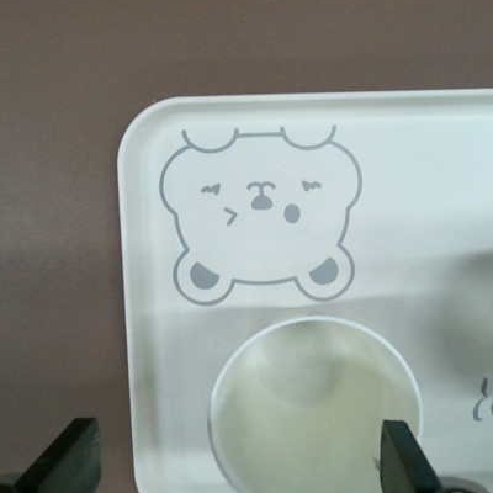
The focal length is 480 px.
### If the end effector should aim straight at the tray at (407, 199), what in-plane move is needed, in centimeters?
Right by 8.1 cm, then up by 8.9 cm

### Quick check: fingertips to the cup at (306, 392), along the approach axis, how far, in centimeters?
8.8 cm

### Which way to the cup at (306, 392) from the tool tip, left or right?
Right

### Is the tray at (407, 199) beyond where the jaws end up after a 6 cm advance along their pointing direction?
Yep

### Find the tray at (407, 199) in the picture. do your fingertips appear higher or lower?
Lower

